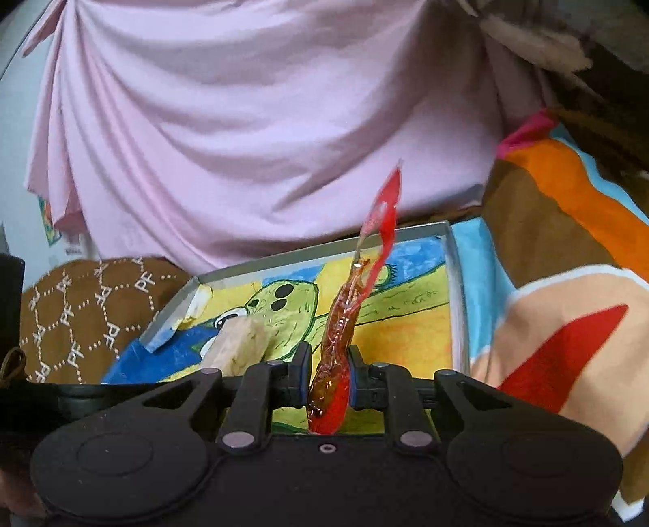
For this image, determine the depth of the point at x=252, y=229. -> That's 15.6 in.
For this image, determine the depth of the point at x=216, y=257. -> That's 17.1 in.
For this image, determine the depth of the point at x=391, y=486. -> That's 1.7 in.
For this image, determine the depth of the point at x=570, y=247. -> That's 5.7 in.
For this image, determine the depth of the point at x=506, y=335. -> That's 6.4 in.
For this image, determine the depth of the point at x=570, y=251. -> That's 5.6 in.
